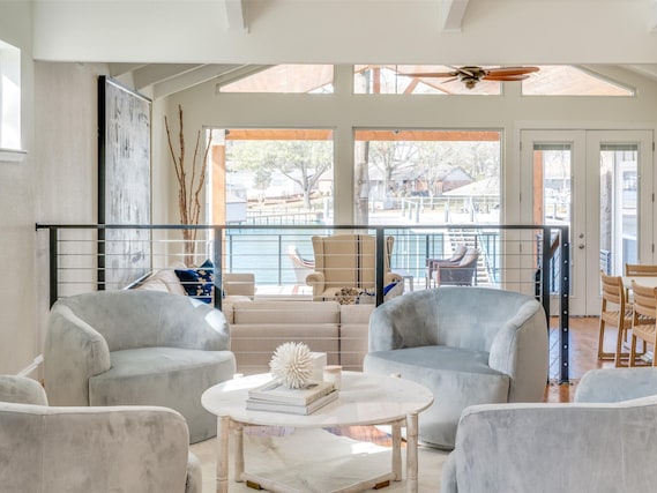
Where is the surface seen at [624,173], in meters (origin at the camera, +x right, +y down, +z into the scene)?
(3.31, -0.82, 8.71)

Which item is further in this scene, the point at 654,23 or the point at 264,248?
the point at 264,248

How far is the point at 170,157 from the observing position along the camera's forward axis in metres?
8.62

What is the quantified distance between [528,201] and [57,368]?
620 cm

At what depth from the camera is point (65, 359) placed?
368 centimetres

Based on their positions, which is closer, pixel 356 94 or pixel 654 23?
pixel 654 23

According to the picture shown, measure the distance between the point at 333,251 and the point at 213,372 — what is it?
453 cm

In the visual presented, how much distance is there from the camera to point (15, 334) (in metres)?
4.57

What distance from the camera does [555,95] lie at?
8647 mm

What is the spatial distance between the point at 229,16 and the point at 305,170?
12.8 feet

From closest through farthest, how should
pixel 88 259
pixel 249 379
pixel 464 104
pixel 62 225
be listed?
pixel 249 379, pixel 62 225, pixel 88 259, pixel 464 104

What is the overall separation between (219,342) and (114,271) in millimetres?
2498

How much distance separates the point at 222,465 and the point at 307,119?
20.6 ft

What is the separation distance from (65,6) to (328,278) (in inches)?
159

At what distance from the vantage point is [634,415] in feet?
6.60

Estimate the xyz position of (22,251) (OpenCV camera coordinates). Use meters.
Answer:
(-1.82, 0.03, 4.62)

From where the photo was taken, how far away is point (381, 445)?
3739 millimetres

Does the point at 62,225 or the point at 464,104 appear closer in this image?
the point at 62,225

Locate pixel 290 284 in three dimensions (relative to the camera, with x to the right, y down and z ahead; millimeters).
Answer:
(-430, 430, 8791)

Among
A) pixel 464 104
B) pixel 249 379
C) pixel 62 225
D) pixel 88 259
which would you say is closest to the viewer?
pixel 249 379

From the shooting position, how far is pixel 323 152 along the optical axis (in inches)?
345

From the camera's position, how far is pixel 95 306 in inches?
161

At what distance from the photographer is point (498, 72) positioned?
21.7 feet
